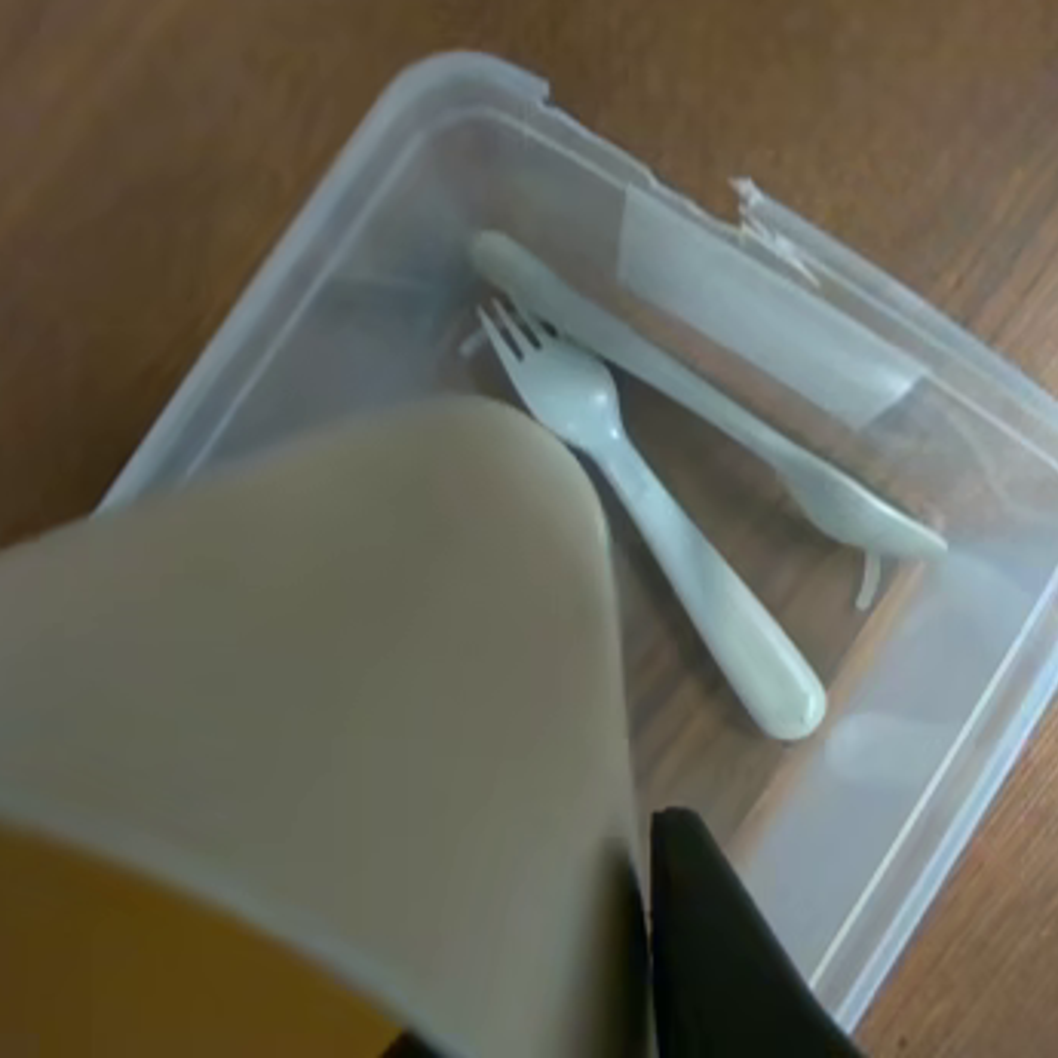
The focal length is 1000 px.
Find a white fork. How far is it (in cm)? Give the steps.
Position in the image: (562, 384)
Edge pixels: (505, 304), (813, 728)
Span in pixels = √((813 - 505)² + (728 - 304)²) = 524 px
Real span ≈ 15.6 cm
Distance = focal length · real span / span in pixels = 1000 · 15.6 / 524 = 29.8 cm
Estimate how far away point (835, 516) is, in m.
0.290
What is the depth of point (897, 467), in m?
0.307
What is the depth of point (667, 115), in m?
0.314
